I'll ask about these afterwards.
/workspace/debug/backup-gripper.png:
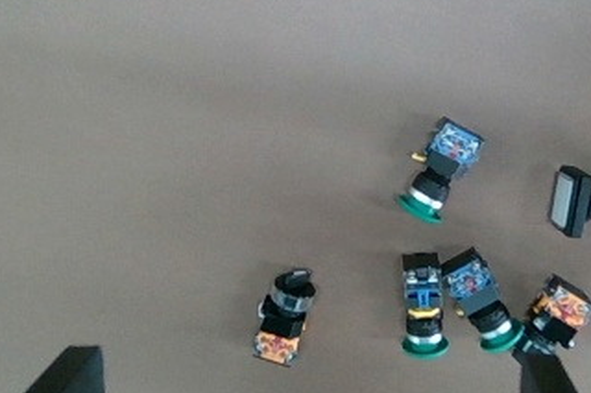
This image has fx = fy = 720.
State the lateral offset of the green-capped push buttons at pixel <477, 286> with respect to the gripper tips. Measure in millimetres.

Right by 102 millimetres.

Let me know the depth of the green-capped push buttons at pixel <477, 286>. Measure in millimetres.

Roughly 564 millimetres.

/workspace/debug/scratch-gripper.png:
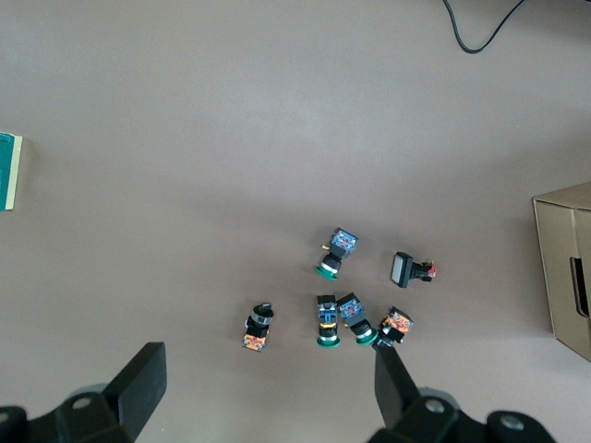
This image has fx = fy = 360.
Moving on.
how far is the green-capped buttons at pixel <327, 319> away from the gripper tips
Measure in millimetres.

Roughly 409 millimetres.

